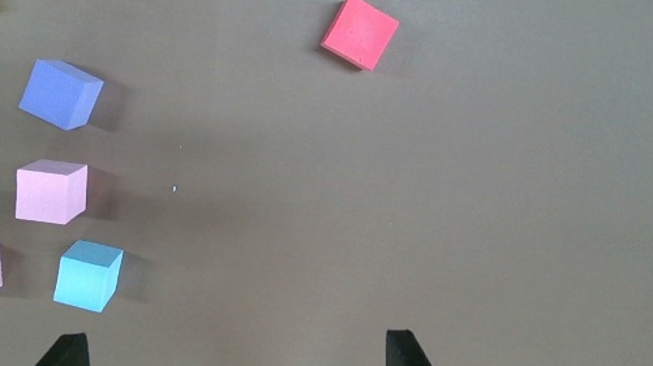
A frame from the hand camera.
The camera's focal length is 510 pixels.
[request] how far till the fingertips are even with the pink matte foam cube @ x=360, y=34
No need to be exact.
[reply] 16 in.
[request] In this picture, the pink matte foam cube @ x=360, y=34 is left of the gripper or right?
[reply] Right.
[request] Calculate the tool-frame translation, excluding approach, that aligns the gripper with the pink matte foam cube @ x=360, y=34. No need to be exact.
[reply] Right: 4 in, up: 6 in.
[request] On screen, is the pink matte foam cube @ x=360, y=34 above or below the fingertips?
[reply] Above.
